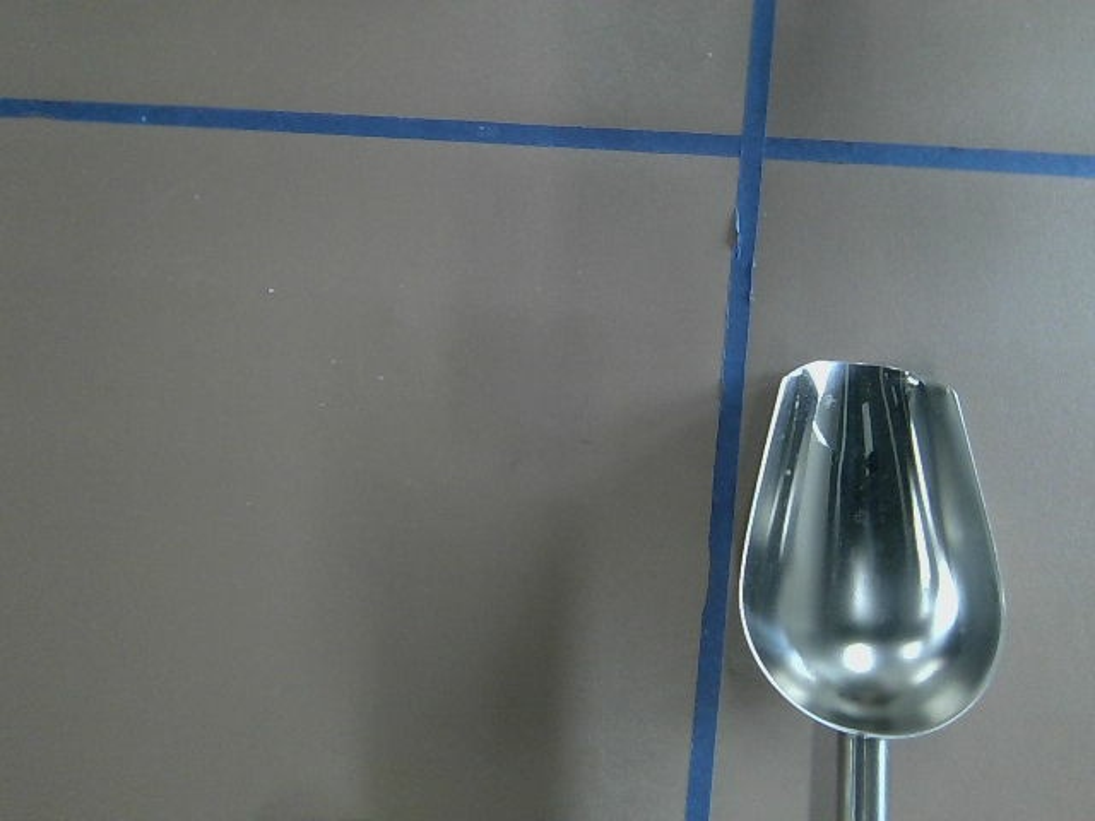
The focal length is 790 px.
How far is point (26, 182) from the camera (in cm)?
38.1
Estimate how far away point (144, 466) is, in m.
0.367
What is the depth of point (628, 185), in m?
0.358
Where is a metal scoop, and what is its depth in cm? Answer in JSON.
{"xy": [873, 597], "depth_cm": 32.0}
